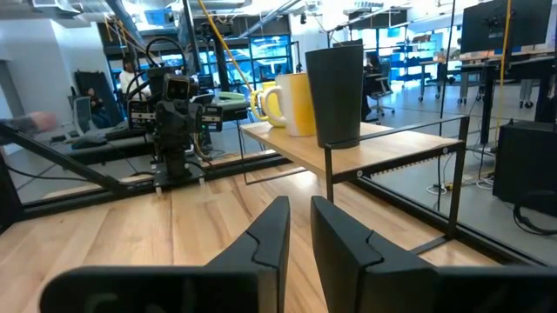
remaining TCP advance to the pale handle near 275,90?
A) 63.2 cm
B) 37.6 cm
B
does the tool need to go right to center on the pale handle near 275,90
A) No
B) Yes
A
